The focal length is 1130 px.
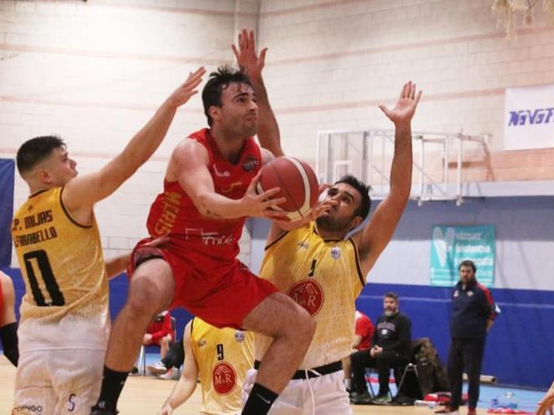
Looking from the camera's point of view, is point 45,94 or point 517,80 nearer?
point 517,80

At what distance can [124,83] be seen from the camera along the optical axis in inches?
858

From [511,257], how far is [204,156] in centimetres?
1287

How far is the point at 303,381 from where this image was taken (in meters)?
6.10

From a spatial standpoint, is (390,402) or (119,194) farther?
(119,194)

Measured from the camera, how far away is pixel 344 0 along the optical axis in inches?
821

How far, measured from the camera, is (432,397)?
1497 cm

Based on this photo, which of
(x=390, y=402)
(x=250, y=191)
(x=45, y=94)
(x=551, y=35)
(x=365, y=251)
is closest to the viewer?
(x=250, y=191)

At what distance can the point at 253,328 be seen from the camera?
562cm

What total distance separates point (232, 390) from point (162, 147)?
46.5 feet

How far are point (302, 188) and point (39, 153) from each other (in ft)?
4.48

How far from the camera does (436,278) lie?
1868cm

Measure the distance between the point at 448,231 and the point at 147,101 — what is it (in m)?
6.72

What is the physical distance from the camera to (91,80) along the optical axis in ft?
70.9

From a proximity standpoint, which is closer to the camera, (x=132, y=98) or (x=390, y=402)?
(x=390, y=402)

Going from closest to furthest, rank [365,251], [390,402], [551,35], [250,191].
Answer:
[250,191] < [365,251] < [390,402] < [551,35]

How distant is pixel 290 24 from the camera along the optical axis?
21.7 m

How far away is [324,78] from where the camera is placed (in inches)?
824

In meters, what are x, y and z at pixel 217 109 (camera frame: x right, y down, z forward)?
(-0.30, -0.49, 5.66)

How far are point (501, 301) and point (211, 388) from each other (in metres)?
10.5

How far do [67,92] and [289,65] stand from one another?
424 cm

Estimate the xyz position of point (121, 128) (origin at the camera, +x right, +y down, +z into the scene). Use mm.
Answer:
(-2989, -1515, 21601)

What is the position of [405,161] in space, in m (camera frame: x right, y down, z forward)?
(0.71, -0.26, 6.27)
